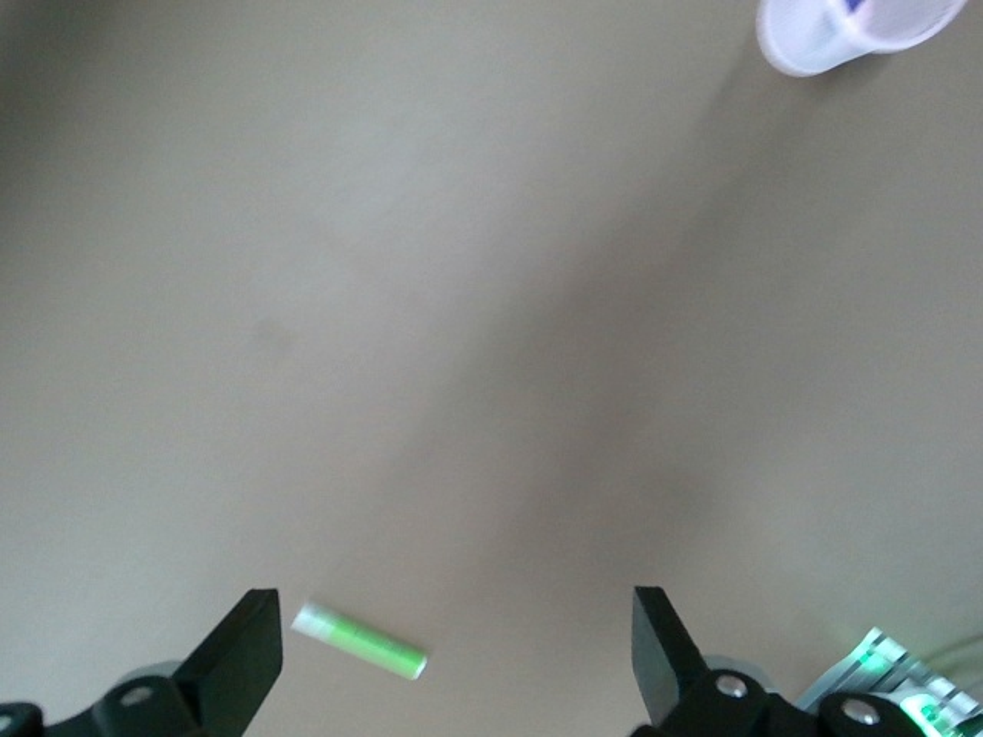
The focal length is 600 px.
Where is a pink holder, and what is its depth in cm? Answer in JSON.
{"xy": [848, 36], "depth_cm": 38.7}
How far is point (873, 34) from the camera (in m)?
0.378
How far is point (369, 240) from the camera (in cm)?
47.3
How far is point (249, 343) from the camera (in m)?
0.491
